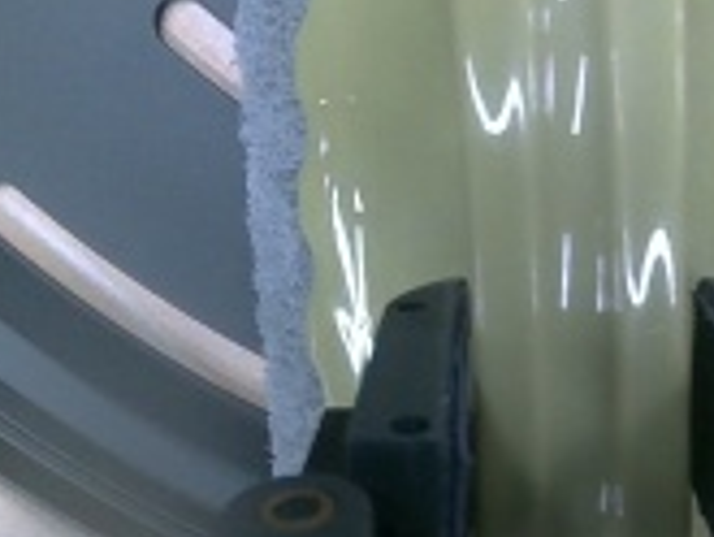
Operator: Is the spot at (525, 175) less than 50 mm from the camera?
a. No
b. Yes
Robot: a. No
Operator: Estimate the true distance between the spot at (287, 387) and the spot at (547, 80).
a. 112 mm
b. 71 mm
Robot: b. 71 mm
Operator: closer one? the spot at (577, 101) / the spot at (157, 119)
a. the spot at (577, 101)
b. the spot at (157, 119)
Robot: a. the spot at (577, 101)
Operator: Work out whether the spot at (196, 270) or the spot at (266, 106) is the more distant one.
a. the spot at (266, 106)
b. the spot at (196, 270)
Robot: b. the spot at (196, 270)
